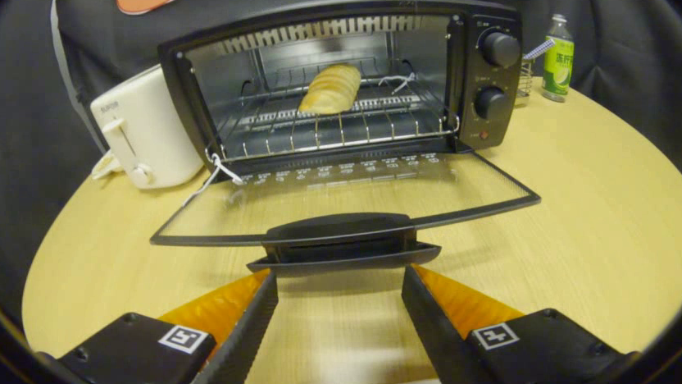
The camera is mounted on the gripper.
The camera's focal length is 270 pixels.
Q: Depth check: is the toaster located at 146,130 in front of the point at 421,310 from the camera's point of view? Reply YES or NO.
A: NO
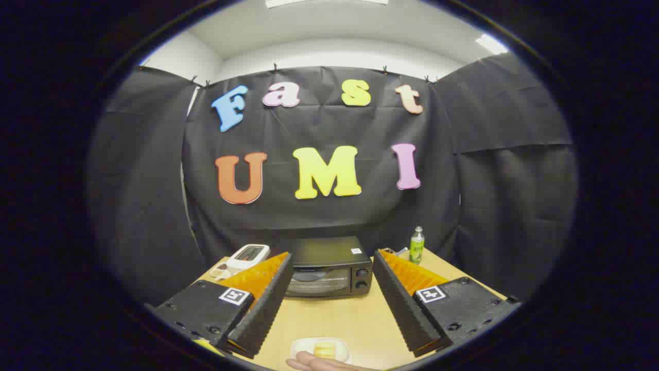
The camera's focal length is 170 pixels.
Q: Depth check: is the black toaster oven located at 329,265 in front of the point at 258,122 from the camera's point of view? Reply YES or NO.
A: YES
